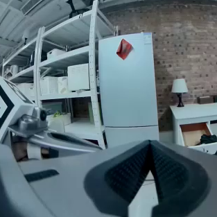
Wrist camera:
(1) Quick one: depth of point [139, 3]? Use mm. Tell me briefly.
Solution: Relative to the camera, point [139, 3] sits at a depth of 1172mm.
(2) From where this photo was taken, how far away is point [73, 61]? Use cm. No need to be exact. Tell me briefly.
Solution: From the viewpoint of this photo, point [73, 61] is 129cm away.
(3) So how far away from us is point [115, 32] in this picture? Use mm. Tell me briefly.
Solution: Point [115, 32] is at a depth of 1390mm.
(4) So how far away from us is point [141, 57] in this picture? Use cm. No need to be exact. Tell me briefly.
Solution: The distance from the camera to point [141, 57] is 78cm.
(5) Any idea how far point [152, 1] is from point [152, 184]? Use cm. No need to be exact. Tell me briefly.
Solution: Going straight from point [152, 1] to point [152, 184] covers 257cm.
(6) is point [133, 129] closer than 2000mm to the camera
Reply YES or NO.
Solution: YES
